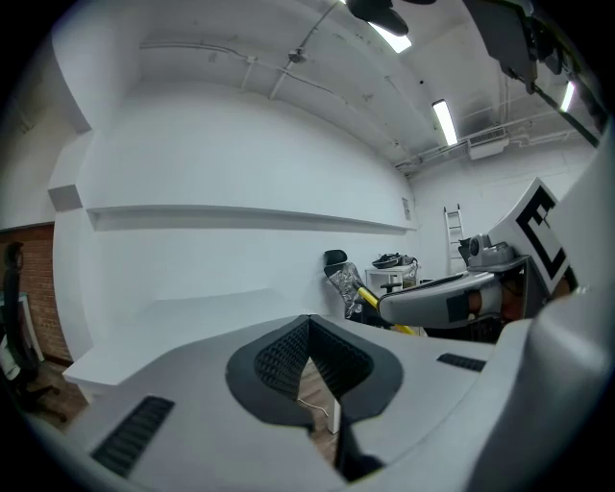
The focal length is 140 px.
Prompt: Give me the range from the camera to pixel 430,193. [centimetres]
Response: 301.4 centimetres

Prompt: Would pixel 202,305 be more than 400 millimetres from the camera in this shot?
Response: Yes

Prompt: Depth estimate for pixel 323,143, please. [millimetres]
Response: 1726 millimetres

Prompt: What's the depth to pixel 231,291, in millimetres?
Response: 1143 millimetres

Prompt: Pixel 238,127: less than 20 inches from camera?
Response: No

